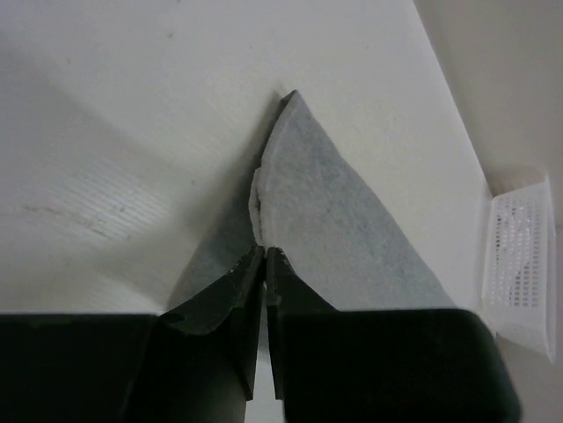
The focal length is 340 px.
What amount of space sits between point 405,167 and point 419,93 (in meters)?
0.124

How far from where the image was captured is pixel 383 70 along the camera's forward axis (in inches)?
15.78

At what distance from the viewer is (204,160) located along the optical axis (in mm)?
215

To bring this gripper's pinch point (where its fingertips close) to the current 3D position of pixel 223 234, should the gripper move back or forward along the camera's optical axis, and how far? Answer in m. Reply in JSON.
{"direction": "forward", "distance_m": 0.074}

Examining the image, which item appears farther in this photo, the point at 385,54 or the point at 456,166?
the point at 456,166

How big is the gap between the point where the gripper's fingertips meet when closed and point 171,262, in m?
0.072

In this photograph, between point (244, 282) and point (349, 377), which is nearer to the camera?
point (349, 377)

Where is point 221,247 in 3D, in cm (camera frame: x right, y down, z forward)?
(-3.5, 2.0, 22.2)

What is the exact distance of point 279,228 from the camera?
0.809 ft

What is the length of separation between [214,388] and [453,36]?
64.5cm

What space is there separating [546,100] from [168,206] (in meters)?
0.678

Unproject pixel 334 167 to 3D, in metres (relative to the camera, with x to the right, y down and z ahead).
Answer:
(0.054, -0.044, 0.311)

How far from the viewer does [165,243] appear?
19.4cm

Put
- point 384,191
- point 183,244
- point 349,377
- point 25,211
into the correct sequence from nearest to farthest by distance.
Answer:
point 349,377 < point 25,211 < point 183,244 < point 384,191

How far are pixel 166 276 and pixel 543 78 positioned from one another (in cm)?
66.4

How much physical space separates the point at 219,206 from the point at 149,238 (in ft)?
0.168

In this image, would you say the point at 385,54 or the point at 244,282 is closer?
the point at 244,282

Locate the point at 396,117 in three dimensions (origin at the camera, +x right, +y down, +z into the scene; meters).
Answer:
(0.150, -0.122, 0.423)

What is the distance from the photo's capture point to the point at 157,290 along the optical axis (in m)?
0.190

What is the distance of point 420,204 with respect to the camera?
0.472 metres

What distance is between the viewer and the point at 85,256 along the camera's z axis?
164 millimetres

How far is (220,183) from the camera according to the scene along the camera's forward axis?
0.734 feet

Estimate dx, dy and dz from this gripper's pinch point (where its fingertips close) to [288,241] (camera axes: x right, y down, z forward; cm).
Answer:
(1.4, 0.2, 10.3)

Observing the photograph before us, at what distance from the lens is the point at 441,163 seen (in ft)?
1.762

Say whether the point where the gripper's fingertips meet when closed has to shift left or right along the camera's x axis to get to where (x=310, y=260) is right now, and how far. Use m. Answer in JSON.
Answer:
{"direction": "right", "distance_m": 0.033}

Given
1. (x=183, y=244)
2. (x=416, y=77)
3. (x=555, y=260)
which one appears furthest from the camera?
(x=555, y=260)

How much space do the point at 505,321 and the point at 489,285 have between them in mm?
76
